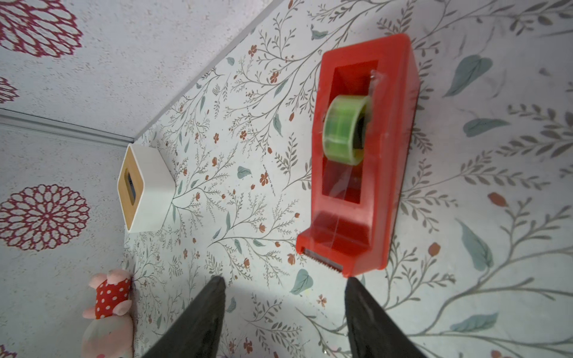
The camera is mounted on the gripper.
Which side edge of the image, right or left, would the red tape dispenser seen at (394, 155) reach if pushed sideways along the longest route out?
Left
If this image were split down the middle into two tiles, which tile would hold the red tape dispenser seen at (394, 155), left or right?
Right
